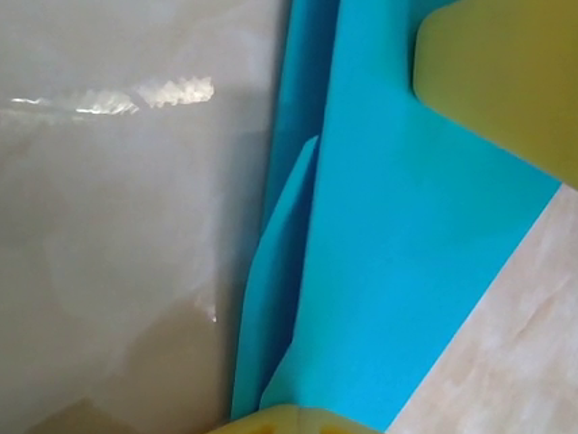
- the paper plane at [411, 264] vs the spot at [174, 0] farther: paper plane at [411, 264]
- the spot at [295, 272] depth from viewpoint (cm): 8.7
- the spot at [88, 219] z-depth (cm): 6.6
